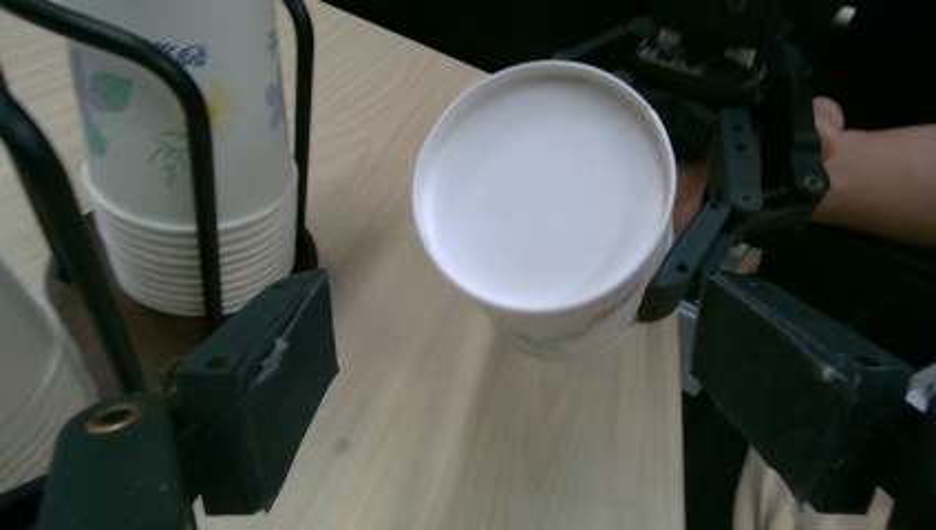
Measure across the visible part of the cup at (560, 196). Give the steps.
Physical size ≈ 5.2 cm
Edges: (465, 292), (649, 108)
Size in the image = √((649 - 465)² + (292 - 108)²) = 260 px
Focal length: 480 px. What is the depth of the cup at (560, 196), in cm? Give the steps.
Depth = focal length × physical size / size in the image = 480 × 5.2 / 260 = 9.6 cm
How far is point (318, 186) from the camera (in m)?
0.294
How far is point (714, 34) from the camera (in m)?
0.177
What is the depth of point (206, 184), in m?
0.140
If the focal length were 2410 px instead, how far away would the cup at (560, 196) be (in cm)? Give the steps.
Depth = focal length × physical size / size in the image = 2410 × 5.2 / 260 = 48.2 cm
